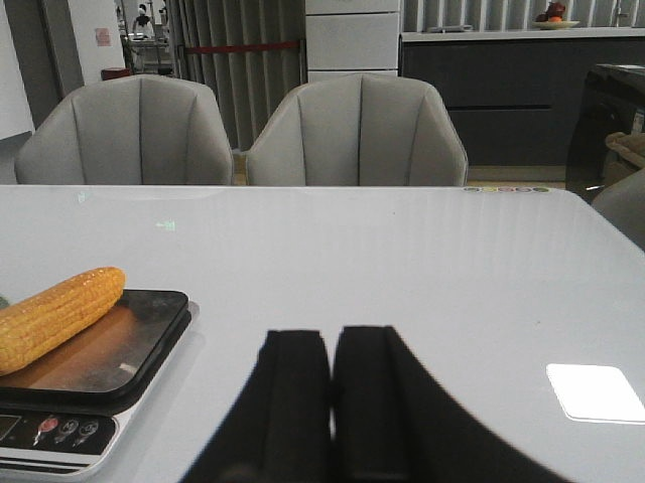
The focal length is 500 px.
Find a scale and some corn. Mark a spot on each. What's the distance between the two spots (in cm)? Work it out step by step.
Scale: at (68, 407), depth ≈ 34.8 cm
Corn: at (36, 324), depth ≈ 36.7 cm
Offset in the image plane ≈ 6.3 cm
Depth offset = 36.7 - 34.8 = 1.9 cm
Straight-line distance = √(offset in the image plane² + depth offset²) = √(6.3² + 1.9²) = 6.6 cm
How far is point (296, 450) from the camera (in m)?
0.075
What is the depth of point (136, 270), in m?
0.600
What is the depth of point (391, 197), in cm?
81.8
